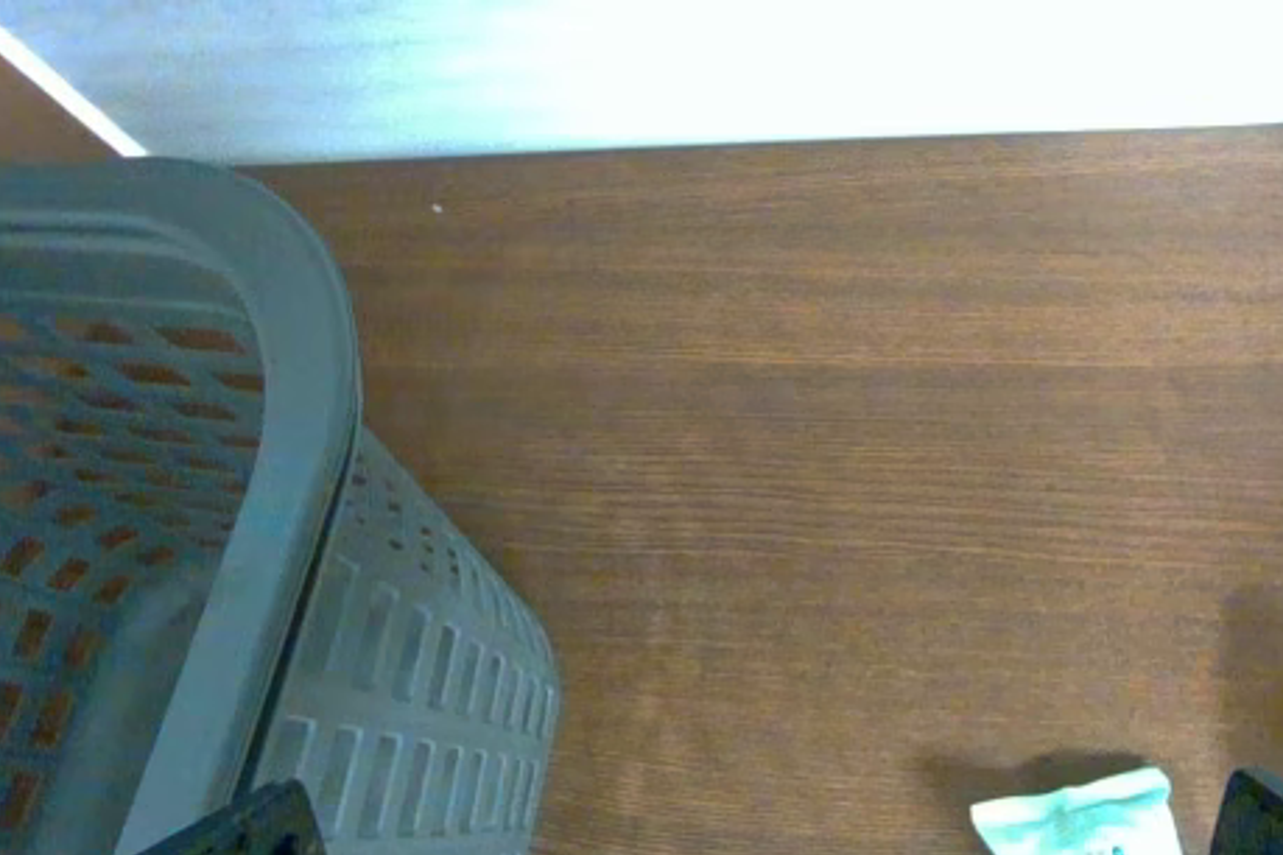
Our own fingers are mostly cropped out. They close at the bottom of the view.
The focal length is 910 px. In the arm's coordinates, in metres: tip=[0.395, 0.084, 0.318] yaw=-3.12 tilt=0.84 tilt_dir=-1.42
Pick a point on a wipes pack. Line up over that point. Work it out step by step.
Wipes pack: pixel (1085, 848)
Going straight down, the gripper lands at: (875, 851)
Offset right in the picture ≈ 0.084 m
Offset up in the picture ≈ 0.001 m
Picture right, in the arm's axes = (cos(yaw), sin(yaw)) = (cos(-3.12), sin(-3.12)) = (-1.000, -0.022)
Picture up, in the arm's axes = (-sin(yaw), cos(yaw)) = (0.022, -1.000)
Move = offset right * picture right + offset up * picture up = 0.084 * (-1.000, -0.022) + 0.001 * (0.022, -1.000) = (-0.084, -0.003) m
Target = tip + move = (0.395, 0.084) + (-0.084, -0.003) = (0.311, 0.081) m
Length of the move = sqrt((-0.084)^2 + (-0.003)^2) = 0.084 m
Lined up before the move (within 0.02 m)? 0.084 >= 0.02, so no
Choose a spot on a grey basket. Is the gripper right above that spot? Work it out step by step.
Grey basket: pixel (171, 518)
Going straight down, the gripper lands at: (875, 851)
Offset right in the picture ≈ -0.329 m
Offset up in the picture ≈ 0.146 m
Picture right, in the arm's axes = (cos(yaw), sin(yaw)) = (cos(-3.12), sin(-3.12)) = (-1.000, -0.022)
Picture up, in the arm's axes = (-sin(yaw), cos(yaw)) = (0.022, -1.000)
Move = offset right * picture right + offset up * picture up = -0.329 * (-1.000, -0.022) + 0.146 * (0.022, -1.000) = (0.332, -0.139) m
Target = tip + move = (0.395, 0.084) + (0.332, -0.139) = (0.727, -0.055) m
Length of the move = sqrt(0.332^2 + (-0.139)^2) = 0.360 m
Lined up (within 0.02 m)? 0.360 >= 0.02, so no
